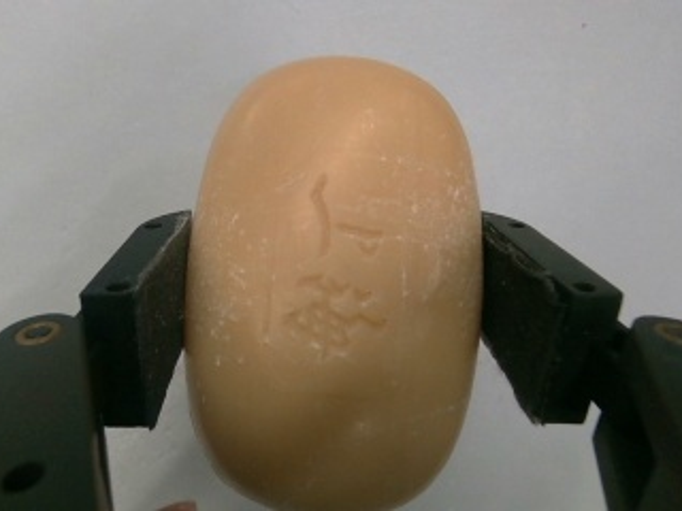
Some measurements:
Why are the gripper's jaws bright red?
They aren't red; they're black.
Can you measure the surface at (486,52) to the surface at (640,120)? Measure in cm.
5.9 cm
I want to know how far the soap bar near (335,282) is from the surface at (384,124). Measure in cm.
3.0 cm
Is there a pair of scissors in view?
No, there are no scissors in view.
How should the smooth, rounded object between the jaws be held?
Grip both sides firmly but gently so it doesn't slip.
